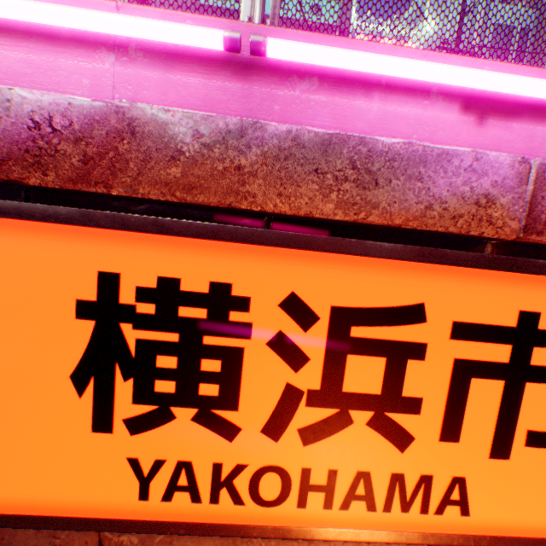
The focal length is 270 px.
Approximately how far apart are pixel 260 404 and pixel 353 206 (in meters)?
1.09

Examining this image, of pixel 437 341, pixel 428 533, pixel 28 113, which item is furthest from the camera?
pixel 428 533

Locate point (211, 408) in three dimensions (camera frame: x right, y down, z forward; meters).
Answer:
(-0.32, 0.69, 1.40)

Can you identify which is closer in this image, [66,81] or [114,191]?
[114,191]

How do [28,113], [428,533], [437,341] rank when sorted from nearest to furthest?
[28,113] < [437,341] < [428,533]

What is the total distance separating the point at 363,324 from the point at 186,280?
91cm

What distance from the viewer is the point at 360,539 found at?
1534 millimetres

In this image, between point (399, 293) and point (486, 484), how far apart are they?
1226mm

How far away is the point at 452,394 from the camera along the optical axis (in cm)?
146

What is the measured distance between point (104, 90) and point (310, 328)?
6.05ft

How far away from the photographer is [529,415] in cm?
150

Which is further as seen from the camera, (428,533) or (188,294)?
(428,533)

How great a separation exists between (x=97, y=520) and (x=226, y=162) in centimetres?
195

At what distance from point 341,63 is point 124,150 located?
1.24 m

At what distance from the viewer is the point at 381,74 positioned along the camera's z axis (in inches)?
67.1

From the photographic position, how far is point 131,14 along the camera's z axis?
62.9 inches

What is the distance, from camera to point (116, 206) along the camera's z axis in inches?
54.1

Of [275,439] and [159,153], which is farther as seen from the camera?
[275,439]

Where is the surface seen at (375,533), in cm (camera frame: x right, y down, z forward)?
(58, 146, 153)

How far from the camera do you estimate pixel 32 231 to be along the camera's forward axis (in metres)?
1.26

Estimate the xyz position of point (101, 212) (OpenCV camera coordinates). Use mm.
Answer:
(-794, -279, 1268)

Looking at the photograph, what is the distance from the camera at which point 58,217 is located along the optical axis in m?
1.26

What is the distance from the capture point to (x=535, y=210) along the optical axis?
1.31 meters
